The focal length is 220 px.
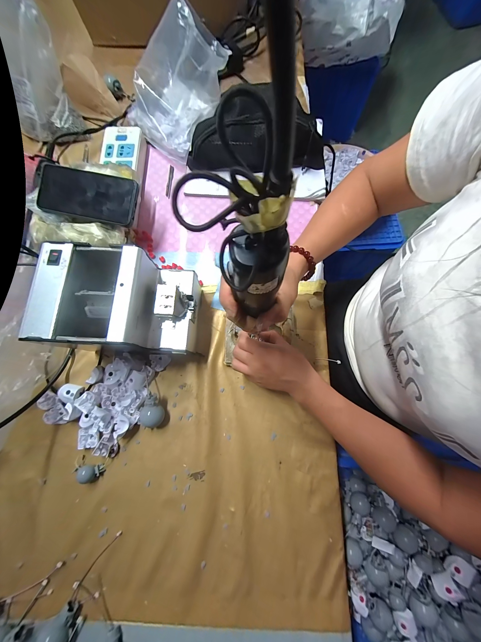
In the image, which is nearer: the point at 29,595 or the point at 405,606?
the point at 29,595

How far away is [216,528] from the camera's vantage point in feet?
1.107

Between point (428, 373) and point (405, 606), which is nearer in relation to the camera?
point (428, 373)

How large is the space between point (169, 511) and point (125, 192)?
515 mm

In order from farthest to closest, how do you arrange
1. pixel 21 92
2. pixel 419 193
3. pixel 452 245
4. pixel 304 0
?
1. pixel 304 0
2. pixel 21 92
3. pixel 419 193
4. pixel 452 245

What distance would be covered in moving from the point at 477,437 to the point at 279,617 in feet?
1.267

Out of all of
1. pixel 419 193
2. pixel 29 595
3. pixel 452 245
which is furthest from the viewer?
pixel 29 595

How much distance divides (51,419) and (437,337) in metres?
0.529

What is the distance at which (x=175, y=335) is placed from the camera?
0.325 metres

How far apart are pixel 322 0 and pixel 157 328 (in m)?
1.841

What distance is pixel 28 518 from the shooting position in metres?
0.350

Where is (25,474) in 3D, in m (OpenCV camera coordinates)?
(-0.347, 0.248, 0.361)

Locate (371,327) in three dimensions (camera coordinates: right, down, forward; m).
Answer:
(0.176, 0.008, 0.301)

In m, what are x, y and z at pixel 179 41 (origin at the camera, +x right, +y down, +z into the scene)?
(-0.119, -0.544, 0.435)

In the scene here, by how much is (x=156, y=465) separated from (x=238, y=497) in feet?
0.460

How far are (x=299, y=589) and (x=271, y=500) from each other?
4.86 inches

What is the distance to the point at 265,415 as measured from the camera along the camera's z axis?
367 mm

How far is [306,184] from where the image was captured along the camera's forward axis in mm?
472

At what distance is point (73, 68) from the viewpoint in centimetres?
48.9

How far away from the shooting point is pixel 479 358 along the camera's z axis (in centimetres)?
16.0

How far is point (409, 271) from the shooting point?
0.194 m

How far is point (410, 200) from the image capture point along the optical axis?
25.9 cm

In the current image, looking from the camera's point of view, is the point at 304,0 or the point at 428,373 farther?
the point at 304,0
